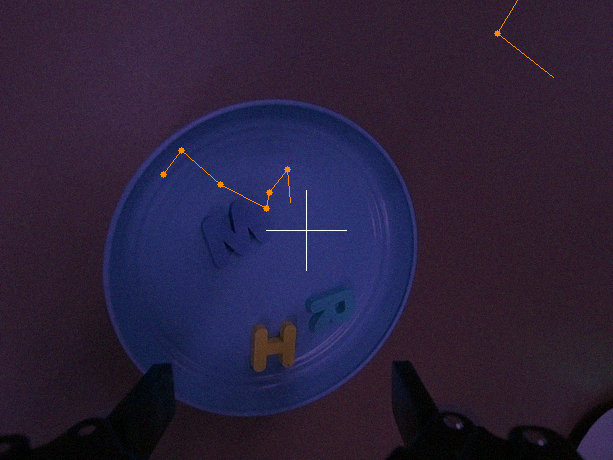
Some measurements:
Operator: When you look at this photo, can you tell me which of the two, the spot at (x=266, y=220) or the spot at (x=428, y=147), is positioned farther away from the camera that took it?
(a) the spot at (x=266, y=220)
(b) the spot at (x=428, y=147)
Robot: b
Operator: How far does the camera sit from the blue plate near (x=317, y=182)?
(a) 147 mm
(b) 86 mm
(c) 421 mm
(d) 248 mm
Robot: d
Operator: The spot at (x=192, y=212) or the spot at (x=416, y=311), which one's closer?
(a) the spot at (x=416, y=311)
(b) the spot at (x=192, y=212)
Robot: b
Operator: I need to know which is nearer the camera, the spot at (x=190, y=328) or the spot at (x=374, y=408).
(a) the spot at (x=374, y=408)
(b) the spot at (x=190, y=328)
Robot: b
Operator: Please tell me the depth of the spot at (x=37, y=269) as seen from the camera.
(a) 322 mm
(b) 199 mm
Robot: b
